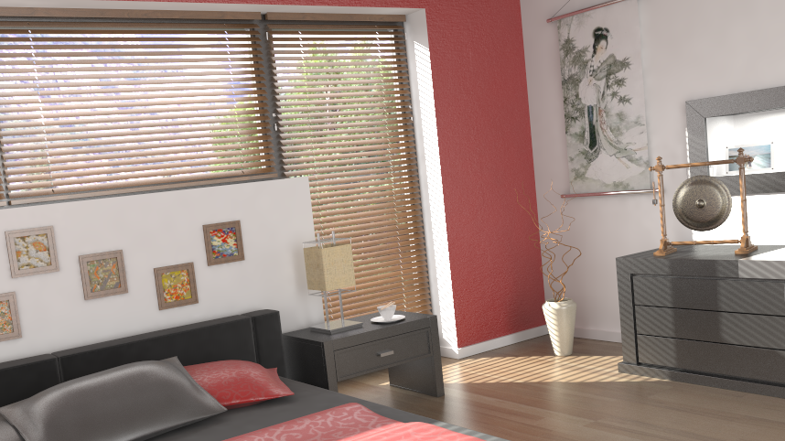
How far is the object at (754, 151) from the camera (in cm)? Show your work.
Edges: (727, 156), (771, 153)
Real size ≈ 22.9 cm
Size in the image = √((771 - 727)² + (156 - 153)²) = 44 px
Focal length ≈ 810 px
Distance from the camera = focal length × real size / size in the image = 810 × 22.9 / 44 = 421.6 cm
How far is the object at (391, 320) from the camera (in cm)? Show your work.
Edges: (370, 320), (406, 317)
Real size ≈ 18.5 cm
Size in the image = √((406 - 370)² + (320 - 317)²) = 36 px
Distance from the camera = focal length × real size / size in the image = 810 × 18.5 / 36 = 416.2 cm
